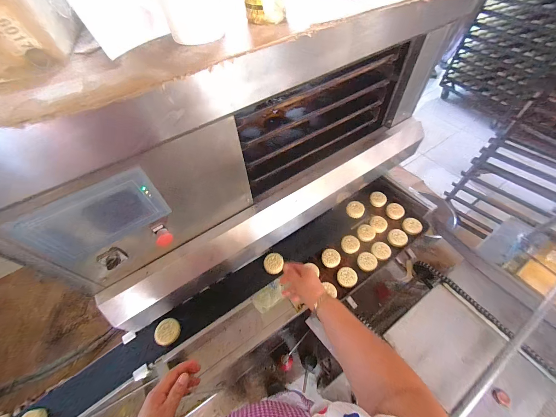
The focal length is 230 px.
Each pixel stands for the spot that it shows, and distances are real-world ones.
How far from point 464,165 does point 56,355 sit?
3.205 m

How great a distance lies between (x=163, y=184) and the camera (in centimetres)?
53.7

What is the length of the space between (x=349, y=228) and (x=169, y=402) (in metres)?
0.791

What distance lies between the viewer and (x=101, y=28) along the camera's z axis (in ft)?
1.089

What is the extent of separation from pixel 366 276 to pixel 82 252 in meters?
0.865

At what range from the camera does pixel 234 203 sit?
70.0 centimetres

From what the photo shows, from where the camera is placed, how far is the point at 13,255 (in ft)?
1.353

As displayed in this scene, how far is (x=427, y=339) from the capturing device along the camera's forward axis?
2.895 ft

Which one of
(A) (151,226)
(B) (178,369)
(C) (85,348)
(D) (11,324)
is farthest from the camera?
(D) (11,324)

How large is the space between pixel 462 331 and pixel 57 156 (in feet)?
4.006

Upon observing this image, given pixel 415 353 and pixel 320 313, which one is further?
pixel 415 353

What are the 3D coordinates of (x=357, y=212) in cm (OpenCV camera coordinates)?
(33.3, 1.9, 97.7)

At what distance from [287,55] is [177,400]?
0.660m

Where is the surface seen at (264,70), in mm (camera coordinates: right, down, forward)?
(-27, -265, 447)

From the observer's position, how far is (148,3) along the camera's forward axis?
1.212 feet

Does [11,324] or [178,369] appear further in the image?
[11,324]

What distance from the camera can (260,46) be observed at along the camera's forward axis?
34.6 centimetres

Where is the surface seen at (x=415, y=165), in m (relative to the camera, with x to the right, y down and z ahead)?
(1.245, -0.392, 2.109)

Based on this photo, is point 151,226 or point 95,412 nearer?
point 151,226

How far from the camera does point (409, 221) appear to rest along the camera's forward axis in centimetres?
98.8

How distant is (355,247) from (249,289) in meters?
0.453

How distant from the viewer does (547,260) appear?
0.817 metres

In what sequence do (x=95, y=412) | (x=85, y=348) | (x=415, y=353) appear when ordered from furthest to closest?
(x=85, y=348) > (x=415, y=353) > (x=95, y=412)
